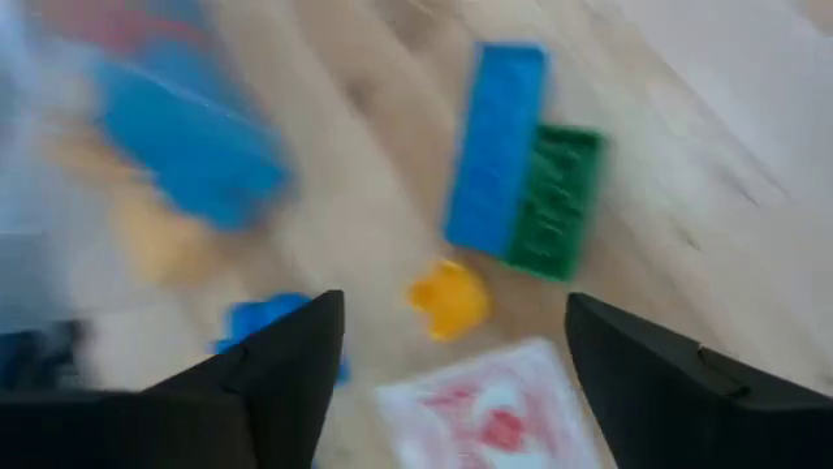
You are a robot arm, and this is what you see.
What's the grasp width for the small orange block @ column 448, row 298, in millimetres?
approx. 33 mm
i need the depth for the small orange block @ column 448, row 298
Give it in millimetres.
approx. 206 mm
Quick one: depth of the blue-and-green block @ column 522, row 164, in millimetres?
approx. 193 mm
